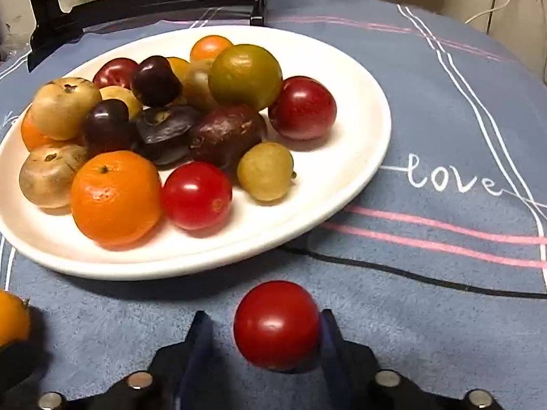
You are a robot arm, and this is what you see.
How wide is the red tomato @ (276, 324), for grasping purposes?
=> My estimate is 3.0 cm.
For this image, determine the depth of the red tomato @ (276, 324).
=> The camera is 10.1 cm from the red tomato @ (276, 324).
